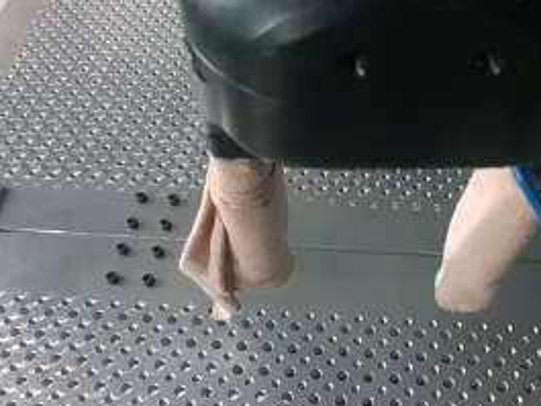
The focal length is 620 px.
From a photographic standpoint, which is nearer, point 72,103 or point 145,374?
point 145,374

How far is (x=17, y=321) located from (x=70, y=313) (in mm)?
40

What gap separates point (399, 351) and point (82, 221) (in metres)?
0.31

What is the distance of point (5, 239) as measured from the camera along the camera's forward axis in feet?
1.89

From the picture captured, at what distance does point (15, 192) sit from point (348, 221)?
1.029 ft

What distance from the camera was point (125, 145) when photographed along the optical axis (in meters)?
0.65

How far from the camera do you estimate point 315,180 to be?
59.8 centimetres

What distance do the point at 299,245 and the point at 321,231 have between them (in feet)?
0.09

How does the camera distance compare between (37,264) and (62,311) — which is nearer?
(62,311)

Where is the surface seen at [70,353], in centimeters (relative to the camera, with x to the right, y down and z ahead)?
(-15.4, 11.7, 49.6)

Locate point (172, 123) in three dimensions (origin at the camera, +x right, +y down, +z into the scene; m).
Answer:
(-0.101, -0.083, 0.666)

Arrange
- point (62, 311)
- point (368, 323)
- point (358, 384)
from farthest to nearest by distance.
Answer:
1. point (62, 311)
2. point (368, 323)
3. point (358, 384)

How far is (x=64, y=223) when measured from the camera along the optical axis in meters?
0.58

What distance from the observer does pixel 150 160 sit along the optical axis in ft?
2.07

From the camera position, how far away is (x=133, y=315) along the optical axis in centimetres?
51.4

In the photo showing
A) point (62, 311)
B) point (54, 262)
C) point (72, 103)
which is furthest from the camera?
point (72, 103)

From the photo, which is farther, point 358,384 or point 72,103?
point 72,103

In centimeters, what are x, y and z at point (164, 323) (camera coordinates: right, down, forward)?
(-8.5, 9.7, 50.7)

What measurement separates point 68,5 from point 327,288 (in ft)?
1.76

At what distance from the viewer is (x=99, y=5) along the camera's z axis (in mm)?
820

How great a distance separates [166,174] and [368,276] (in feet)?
0.74

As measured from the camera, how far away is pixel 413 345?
0.47 m

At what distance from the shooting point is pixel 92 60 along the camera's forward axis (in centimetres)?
74.5
